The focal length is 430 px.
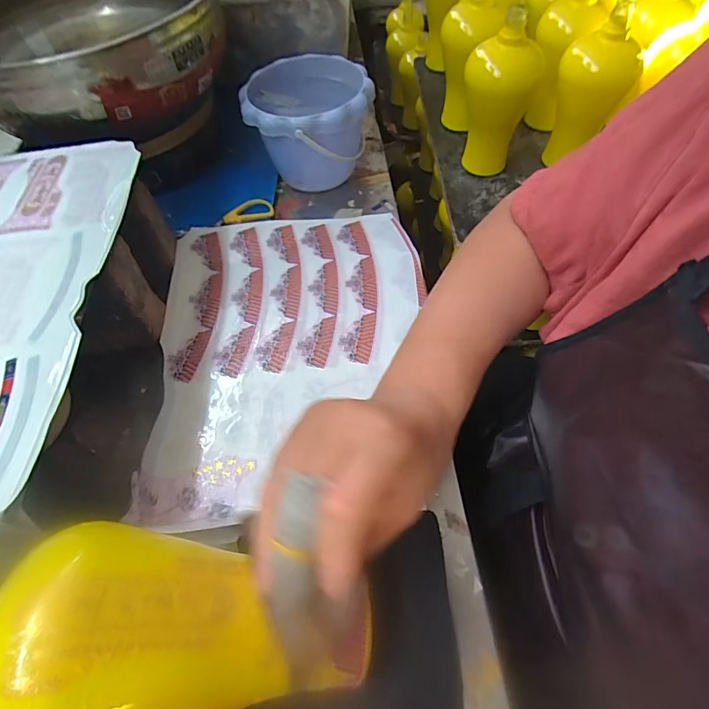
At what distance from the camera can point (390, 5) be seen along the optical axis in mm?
1990

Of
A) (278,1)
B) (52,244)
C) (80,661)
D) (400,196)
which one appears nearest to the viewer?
(80,661)

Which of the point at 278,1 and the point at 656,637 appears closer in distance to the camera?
the point at 656,637

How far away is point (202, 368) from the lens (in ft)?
1.436

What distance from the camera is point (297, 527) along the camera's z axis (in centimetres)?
18.9

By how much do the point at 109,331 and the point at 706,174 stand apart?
0.478m

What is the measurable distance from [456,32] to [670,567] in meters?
0.752

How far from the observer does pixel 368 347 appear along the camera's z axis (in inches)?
17.22

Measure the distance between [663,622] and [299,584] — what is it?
16.4cm

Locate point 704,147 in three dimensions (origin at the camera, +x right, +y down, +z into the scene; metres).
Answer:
(0.157, -0.093, 0.193)

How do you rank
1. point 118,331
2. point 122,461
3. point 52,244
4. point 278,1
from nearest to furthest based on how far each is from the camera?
point 52,244 → point 122,461 → point 118,331 → point 278,1

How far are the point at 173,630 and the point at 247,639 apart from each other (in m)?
0.035

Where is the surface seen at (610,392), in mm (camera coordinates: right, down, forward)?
(132, 20, 223)

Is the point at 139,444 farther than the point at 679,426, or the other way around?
the point at 139,444

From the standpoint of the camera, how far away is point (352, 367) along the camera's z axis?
1.393 feet

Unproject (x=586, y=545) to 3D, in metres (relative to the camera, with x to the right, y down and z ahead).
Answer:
(0.128, 0.105, 0.238)

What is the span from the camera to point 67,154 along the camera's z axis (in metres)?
0.424

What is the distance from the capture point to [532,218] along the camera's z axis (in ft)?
1.028

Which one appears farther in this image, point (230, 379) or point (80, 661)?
point (230, 379)

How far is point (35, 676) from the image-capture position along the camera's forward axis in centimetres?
15.8

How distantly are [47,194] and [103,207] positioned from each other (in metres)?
0.064

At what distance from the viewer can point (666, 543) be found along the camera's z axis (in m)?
0.196

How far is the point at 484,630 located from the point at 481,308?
0.231 m
